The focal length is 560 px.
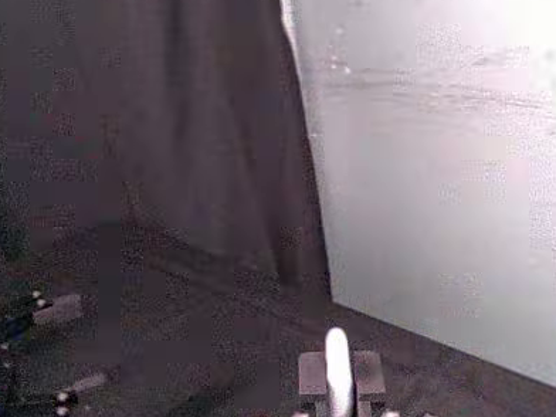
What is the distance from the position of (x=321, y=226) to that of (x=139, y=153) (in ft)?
1.103

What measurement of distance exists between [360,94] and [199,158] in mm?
285

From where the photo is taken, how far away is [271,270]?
3.354 feet

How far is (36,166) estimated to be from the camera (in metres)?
0.820

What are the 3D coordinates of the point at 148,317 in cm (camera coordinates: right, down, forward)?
(-14.2, 11.8, 63.1)

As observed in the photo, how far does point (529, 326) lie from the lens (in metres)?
0.796

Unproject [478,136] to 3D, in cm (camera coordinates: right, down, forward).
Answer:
(26.9, -9.6, 73.2)

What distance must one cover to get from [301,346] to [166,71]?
50.5 cm

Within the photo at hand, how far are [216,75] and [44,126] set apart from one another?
0.868ft

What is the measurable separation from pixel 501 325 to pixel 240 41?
0.585 metres

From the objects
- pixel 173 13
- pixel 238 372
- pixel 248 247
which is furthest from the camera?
pixel 248 247

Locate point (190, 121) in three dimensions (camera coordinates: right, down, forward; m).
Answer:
(-0.140, -0.141, 0.896)

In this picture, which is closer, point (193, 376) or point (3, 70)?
point (193, 376)

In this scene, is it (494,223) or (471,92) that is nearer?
(471,92)

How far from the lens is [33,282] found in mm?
756

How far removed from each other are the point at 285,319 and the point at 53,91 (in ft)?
1.587

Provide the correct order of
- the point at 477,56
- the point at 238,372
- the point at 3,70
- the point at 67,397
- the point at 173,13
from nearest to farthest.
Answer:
the point at 67,397 < the point at 238,372 < the point at 477,56 < the point at 3,70 < the point at 173,13

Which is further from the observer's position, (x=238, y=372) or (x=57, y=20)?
(x=57, y=20)

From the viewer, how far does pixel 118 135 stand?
867 millimetres

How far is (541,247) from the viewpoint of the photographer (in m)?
0.732

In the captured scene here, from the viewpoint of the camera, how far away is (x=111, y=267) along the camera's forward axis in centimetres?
76.0

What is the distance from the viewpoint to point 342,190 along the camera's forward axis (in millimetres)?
951

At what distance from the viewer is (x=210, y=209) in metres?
0.964
